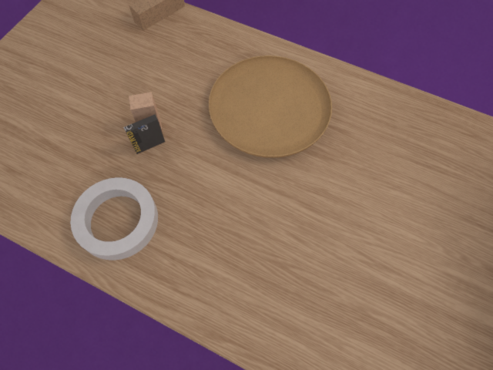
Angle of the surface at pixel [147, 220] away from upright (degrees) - 90 deg
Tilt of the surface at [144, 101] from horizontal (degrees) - 0 deg
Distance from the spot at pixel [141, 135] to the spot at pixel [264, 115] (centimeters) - 19.6 centimeters
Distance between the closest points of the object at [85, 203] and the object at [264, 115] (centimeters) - 13.8 centimeters
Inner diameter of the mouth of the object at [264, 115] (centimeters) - 19.2 centimeters
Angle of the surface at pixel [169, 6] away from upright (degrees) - 0 deg
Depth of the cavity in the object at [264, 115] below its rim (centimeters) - 1.5 centimeters
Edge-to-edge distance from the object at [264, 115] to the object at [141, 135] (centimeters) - 7.8 centimeters
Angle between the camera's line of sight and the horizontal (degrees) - 65 deg
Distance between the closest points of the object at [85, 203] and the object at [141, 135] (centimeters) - 5.2 centimeters
